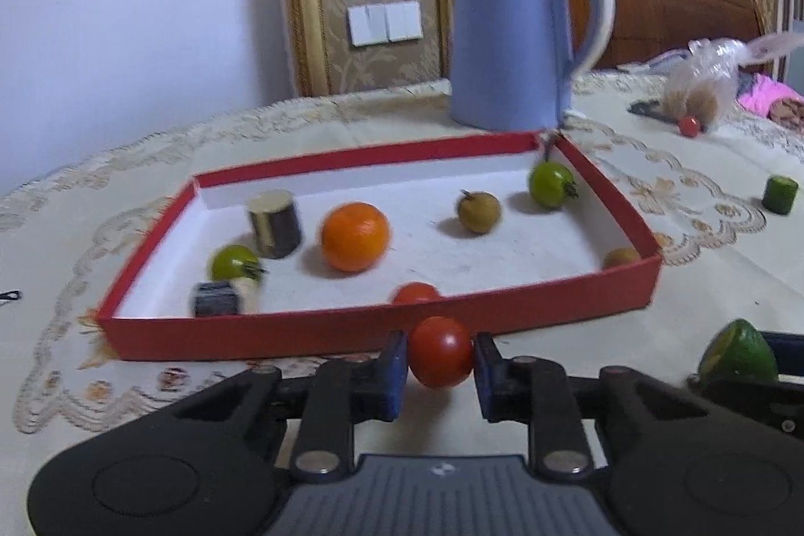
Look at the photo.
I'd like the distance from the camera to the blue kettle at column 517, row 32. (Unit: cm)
40.7 centimetres
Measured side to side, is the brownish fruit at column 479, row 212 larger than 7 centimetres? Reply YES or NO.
NO
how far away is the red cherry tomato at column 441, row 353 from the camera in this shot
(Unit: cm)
13.5 centimetres
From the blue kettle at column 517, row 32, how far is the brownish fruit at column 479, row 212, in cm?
24.9 centimetres
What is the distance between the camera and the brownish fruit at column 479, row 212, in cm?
27.2 centimetres
